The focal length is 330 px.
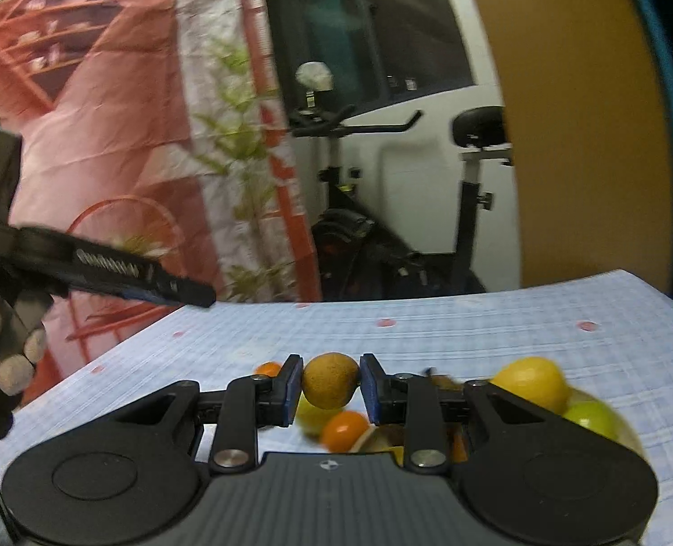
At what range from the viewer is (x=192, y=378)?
37.8cm

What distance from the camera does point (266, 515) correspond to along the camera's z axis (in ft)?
0.135

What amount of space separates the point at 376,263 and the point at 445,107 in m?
0.667

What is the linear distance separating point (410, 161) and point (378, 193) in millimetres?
236

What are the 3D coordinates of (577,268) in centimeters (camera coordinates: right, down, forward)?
(42.8, -1.1, 48.6)

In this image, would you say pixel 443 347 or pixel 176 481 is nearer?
pixel 176 481

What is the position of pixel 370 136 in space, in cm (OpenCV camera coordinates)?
(15.6, -61.6, 142.5)

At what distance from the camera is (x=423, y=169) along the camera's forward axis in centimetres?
129.8

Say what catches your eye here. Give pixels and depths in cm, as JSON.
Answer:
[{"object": "blue checked tablecloth", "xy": [466, 333], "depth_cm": 36.9}, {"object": "yellow-green fruit", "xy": [311, 416], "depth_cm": 24.4}, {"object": "small round brown fruit", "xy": [330, 380], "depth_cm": 11.9}]

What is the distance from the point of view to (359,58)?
1.489 m

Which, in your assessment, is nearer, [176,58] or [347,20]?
[176,58]

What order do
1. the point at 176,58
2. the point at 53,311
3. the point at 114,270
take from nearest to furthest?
the point at 114,270
the point at 53,311
the point at 176,58

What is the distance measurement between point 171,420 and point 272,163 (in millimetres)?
1213

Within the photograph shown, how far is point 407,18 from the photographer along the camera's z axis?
1.190m

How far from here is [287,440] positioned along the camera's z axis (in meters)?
0.254

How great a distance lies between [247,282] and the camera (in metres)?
1.153

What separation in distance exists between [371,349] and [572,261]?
0.409 metres

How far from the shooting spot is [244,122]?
108.7 cm
